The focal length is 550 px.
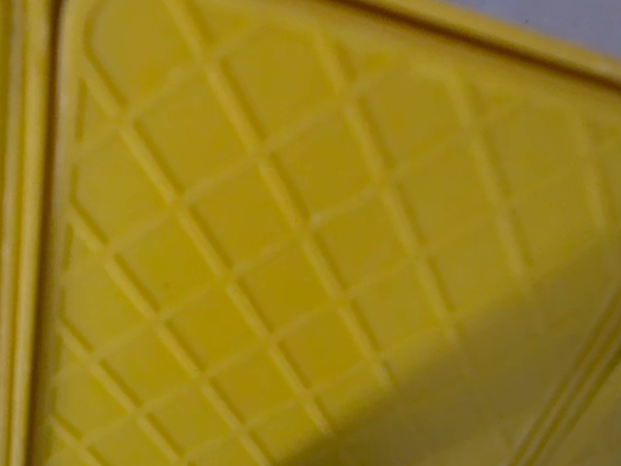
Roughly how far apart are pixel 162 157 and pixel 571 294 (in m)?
0.051

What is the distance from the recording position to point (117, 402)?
0.066 m

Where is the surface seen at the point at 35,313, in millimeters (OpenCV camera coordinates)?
(-32, 9, 60)

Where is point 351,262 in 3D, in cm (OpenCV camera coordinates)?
(0.4, 0.4, 6.6)

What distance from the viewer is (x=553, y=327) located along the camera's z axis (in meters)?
0.073

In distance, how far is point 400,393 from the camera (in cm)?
7.2

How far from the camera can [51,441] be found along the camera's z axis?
65 mm

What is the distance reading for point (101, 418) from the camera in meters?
0.066

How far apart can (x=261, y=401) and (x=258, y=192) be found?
2.5 cm

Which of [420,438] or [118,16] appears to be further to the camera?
[420,438]

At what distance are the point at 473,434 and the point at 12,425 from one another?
6.1 centimetres

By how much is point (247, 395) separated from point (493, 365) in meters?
0.031

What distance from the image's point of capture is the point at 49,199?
0.058 meters

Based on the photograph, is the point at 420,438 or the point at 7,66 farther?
the point at 420,438

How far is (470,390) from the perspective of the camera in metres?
0.074

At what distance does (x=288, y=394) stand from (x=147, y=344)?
19 mm

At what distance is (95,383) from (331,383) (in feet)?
0.098

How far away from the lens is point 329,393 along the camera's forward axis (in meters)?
0.071

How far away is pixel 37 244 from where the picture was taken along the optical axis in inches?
2.32

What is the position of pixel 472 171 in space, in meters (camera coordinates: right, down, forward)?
(0.017, -0.006, 0.065)
